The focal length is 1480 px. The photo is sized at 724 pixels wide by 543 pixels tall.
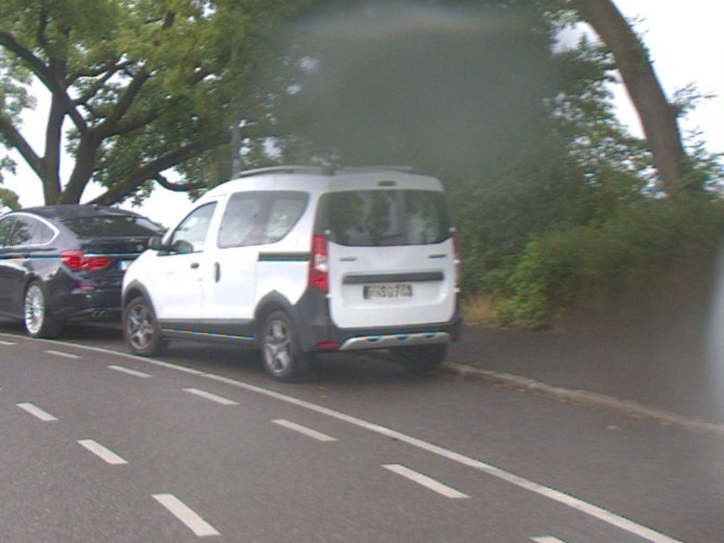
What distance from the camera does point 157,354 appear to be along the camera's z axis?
602 inches

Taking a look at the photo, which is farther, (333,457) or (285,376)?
(285,376)

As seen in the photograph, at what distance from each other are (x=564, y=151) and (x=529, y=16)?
3.99 m

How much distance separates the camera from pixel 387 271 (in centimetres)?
1289

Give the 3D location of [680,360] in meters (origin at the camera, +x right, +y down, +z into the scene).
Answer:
(2.83, 0.75, 13.49)

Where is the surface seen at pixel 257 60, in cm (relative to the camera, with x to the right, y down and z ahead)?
(-171, -328, 2403)

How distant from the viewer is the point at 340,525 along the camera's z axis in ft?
24.1

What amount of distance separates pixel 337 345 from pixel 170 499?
4.69 metres

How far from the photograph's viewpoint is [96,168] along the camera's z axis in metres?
29.8

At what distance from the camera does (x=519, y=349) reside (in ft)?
48.2

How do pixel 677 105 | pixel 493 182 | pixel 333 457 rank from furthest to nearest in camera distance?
pixel 493 182, pixel 677 105, pixel 333 457

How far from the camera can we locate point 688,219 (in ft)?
46.4

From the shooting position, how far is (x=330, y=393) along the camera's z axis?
40.8 ft

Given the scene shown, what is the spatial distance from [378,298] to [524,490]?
4867 mm

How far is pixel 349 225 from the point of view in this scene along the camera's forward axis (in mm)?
12824

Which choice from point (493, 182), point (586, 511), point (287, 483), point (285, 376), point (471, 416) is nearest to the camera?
point (586, 511)

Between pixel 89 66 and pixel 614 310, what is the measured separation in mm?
19954

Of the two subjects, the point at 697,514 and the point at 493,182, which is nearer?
the point at 697,514

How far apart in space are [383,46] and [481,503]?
13.8 meters

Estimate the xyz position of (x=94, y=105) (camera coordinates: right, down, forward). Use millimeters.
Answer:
(-6304, -3722, 34434)

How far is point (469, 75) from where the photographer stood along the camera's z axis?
23.9 metres

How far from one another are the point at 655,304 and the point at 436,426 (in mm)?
4441

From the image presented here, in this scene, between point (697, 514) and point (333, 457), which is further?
point (333, 457)
